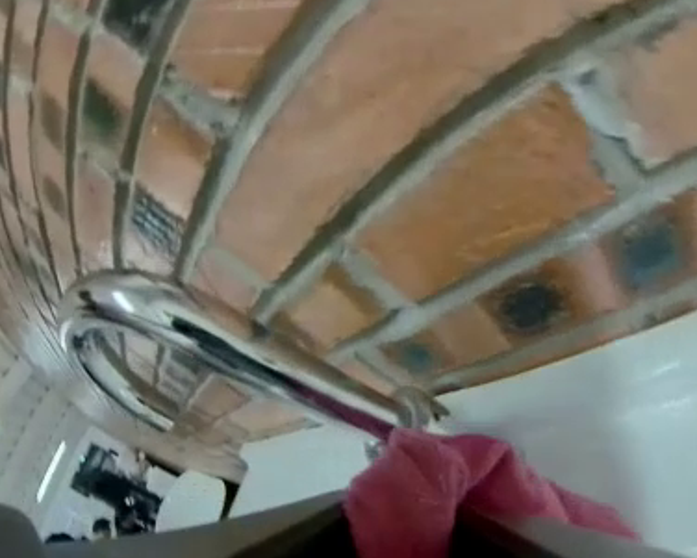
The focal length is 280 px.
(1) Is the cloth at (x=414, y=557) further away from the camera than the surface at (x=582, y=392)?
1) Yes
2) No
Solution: 2) No
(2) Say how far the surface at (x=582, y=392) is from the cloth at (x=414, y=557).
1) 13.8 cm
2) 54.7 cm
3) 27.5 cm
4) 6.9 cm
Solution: 1) 13.8 cm
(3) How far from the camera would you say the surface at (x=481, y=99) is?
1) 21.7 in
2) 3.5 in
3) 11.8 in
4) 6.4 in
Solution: 2) 3.5 in
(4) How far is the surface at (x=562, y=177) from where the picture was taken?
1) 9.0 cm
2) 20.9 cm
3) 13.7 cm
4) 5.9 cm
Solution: 1) 9.0 cm
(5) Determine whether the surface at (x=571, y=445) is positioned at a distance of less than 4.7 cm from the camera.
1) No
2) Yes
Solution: 1) No
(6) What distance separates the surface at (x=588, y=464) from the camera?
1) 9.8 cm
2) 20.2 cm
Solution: 1) 9.8 cm
